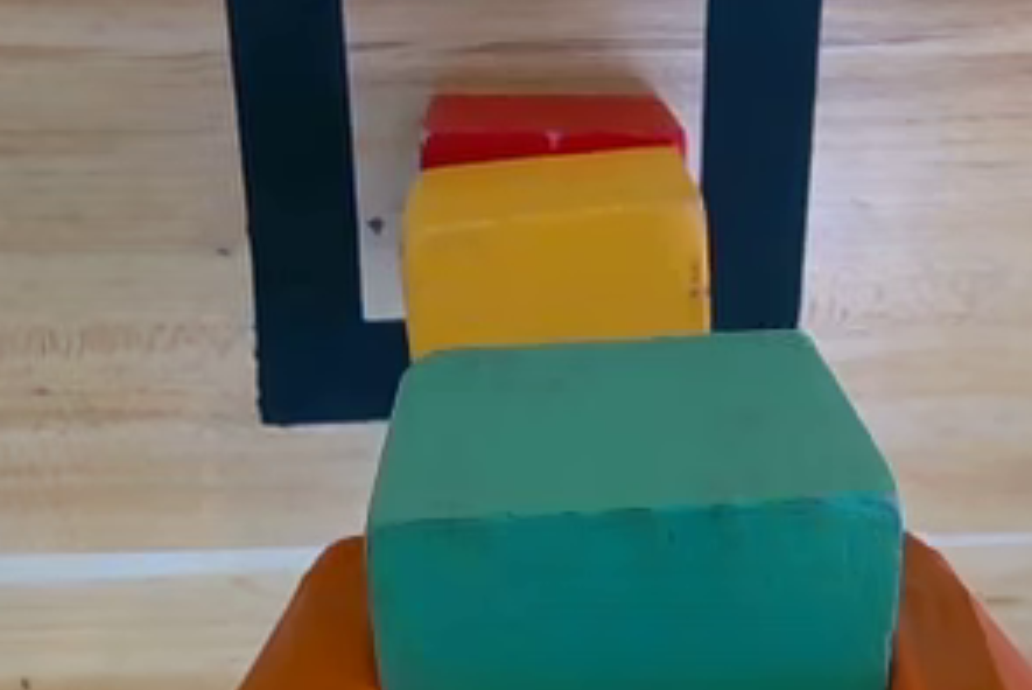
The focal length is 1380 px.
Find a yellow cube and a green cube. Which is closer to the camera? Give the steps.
Yellow cube: pixel (554, 253), depth ≈ 17.4 cm
Green cube: pixel (634, 614), depth ≈ 10.7 cm
Depths: 10.7 < 17.4
Closer: green cube
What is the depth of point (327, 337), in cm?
25.8
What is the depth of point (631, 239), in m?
0.17
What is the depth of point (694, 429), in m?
0.11
